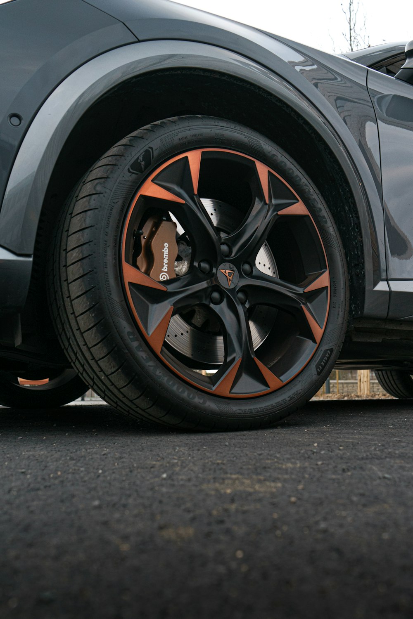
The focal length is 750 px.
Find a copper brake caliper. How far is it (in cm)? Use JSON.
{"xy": [158, 249], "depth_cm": 158.0}
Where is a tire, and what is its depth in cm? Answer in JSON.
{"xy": [205, 299], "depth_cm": 157.0}
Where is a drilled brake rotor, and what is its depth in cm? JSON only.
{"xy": [199, 319], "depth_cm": 171.3}
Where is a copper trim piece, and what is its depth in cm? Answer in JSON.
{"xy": [160, 332], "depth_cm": 150.3}
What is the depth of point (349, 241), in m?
1.817
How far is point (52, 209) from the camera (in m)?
1.611
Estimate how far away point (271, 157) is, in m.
1.691
